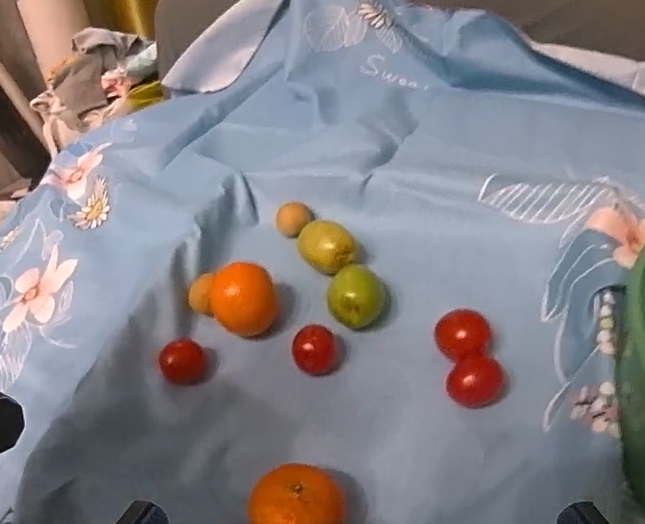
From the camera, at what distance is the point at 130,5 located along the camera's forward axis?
42.11 inches

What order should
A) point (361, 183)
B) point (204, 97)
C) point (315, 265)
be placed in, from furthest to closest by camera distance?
point (204, 97) > point (361, 183) > point (315, 265)

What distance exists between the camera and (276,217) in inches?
14.49

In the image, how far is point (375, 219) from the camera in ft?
1.177

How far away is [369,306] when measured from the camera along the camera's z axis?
0.898 ft

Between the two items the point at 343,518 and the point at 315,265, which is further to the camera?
the point at 315,265

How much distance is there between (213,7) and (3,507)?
66.8 cm

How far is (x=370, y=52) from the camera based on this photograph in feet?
1.902

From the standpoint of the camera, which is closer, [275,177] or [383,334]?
[383,334]

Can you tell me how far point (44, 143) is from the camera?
50.44 inches

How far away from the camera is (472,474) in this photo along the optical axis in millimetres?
204

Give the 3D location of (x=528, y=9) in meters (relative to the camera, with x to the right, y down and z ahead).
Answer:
(0.231, -0.316, 0.493)

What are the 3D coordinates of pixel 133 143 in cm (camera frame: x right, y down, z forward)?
(-22.1, -14.7, 53.6)

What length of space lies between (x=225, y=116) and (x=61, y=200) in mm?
207

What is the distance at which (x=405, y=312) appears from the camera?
11.49 inches

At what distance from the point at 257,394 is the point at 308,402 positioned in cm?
3.1

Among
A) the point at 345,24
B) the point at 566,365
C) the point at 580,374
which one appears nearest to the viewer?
the point at 580,374

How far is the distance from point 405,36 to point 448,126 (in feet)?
0.557

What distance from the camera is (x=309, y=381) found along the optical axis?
26.4 cm

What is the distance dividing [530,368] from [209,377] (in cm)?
18.4

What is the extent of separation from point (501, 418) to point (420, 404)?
43mm

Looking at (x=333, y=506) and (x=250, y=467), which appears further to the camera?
(x=250, y=467)

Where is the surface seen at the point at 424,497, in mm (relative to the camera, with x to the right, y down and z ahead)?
(46, 106, 200)
